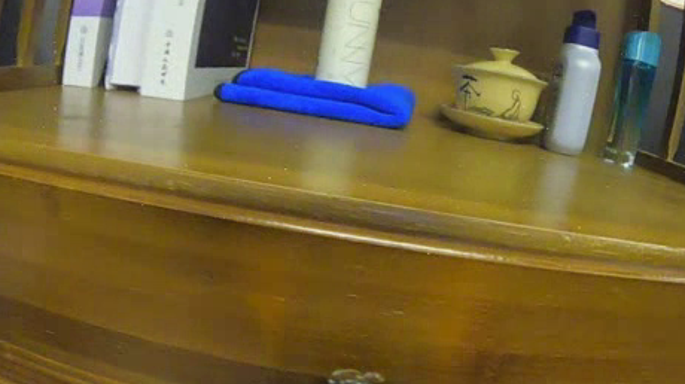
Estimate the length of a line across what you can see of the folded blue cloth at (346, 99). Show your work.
Real size: about 13.3 cm
Edge pixels: (229, 81), (413, 110)
Size in the image = sqrt((413 - 229)^2 + (110 - 81)^2) = 186 px
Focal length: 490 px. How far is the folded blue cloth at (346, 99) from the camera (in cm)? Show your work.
Distance from the camera = focal length * real size / size in the image = 490 * 13.3 / 186 = 35.0 cm
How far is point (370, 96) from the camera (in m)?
0.322
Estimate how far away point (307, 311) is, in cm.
14.1
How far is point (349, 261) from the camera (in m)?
0.136
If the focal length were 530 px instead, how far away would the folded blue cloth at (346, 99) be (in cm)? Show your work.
Distance from the camera = focal length * real size / size in the image = 530 * 13.3 / 186 = 37.9 cm
